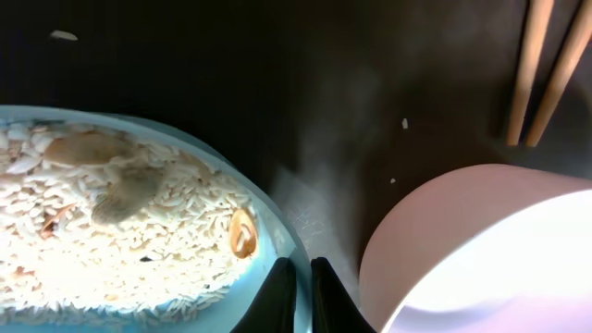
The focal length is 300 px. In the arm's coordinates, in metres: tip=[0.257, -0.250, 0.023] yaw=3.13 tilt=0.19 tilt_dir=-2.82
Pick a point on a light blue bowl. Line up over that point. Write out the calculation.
Light blue bowl: pixel (278, 241)
Spot straight below the gripper: (283, 221)
Gap right in the picture ≈ -0.004 m
Gap up in the picture ≈ 0.004 m
Picture right, in the arm's axes = (cos(yaw), sin(yaw)) = (cos(3.13), sin(3.13)) = (-1.000, 0.012)
Picture up, in the arm's axes = (-sin(yaw), cos(yaw)) = (-0.012, -1.000)
Move = gap right · picture right + gap up · picture up = -0.004 · (-1.000, 0.012) + 0.004 · (-0.012, -1.000) = (0.004, -0.004) m
Goal = tip + move = (0.257, -0.250) + (0.004, -0.004) = (0.261, -0.254) m
Distance to move = √(0.004² + (-0.004)²) = 0.006 m
Lined up to begin with (within 0.02 m)? 0.006 < 0.02, so yes
